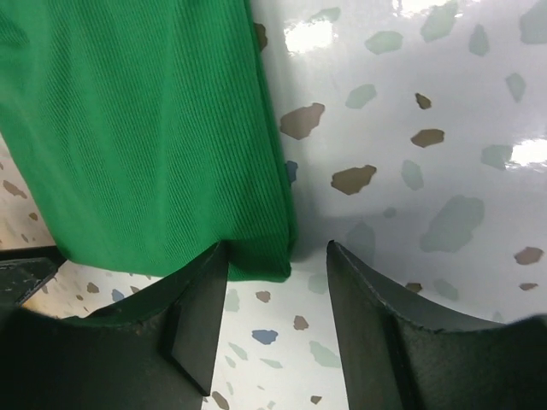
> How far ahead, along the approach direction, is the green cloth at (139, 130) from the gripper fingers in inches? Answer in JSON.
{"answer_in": 1.8}
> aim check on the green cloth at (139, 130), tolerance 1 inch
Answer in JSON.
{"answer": false}
